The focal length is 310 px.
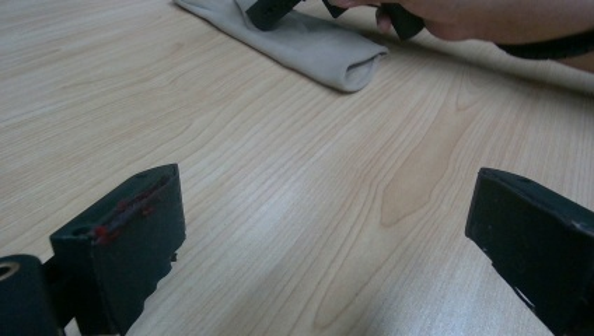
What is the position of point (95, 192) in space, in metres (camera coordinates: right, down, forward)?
(-0.101, 0.012, 0.152)

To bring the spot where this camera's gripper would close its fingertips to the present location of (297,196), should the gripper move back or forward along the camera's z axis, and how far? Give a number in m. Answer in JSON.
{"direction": "forward", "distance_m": 0.045}

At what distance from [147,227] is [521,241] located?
88 millimetres

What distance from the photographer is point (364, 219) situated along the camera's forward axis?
0.152 meters

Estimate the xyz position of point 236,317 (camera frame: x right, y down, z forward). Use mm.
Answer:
(-23, 57, 116)

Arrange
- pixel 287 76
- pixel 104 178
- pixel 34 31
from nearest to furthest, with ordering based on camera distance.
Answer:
pixel 104 178 → pixel 287 76 → pixel 34 31

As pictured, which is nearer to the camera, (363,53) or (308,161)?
(308,161)

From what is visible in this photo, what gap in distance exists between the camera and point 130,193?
70 mm

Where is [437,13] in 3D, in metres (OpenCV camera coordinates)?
(0.113, -0.124, 0.242)

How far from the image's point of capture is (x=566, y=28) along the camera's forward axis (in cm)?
21.6

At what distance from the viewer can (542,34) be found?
22.4 centimetres

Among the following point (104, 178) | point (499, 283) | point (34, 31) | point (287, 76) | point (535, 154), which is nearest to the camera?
point (499, 283)

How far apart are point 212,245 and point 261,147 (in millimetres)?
68

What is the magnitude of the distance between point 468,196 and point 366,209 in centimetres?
6.0

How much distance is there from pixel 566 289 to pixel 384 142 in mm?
138

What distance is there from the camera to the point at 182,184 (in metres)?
0.160

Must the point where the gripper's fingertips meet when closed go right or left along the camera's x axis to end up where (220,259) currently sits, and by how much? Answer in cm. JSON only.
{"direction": "left", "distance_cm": 4.3}

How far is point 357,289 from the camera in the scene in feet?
0.417

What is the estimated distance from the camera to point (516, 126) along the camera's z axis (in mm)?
215

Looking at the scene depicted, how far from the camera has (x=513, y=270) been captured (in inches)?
2.94

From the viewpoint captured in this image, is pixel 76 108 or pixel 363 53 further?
pixel 363 53

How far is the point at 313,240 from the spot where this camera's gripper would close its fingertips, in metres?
0.038

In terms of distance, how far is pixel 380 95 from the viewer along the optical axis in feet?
0.758

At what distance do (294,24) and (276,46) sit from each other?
0.045 m

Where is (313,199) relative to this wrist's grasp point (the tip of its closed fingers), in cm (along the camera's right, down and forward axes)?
(-0.1, 0.9, 4.4)

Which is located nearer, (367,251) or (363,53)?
(367,251)

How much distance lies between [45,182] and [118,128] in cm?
4.9
